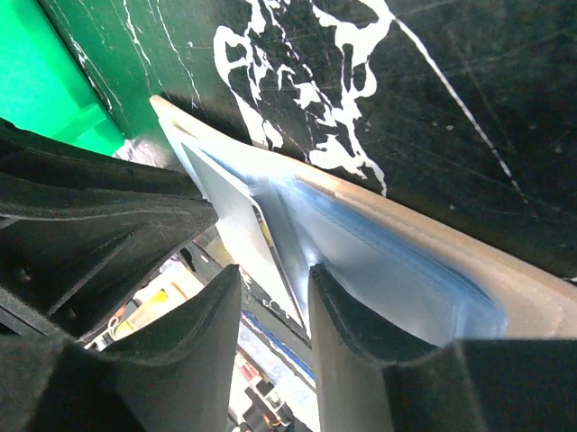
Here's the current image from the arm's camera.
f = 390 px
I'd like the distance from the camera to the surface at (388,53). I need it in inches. Looks like 2.6 in.
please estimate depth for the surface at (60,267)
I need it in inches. It's about 5.7 in away.
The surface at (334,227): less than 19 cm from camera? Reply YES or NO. YES
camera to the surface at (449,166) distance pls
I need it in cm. 7.3 cm.
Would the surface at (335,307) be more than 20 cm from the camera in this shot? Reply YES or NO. NO
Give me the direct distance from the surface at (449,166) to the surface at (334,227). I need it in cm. It's about 4.5 cm.
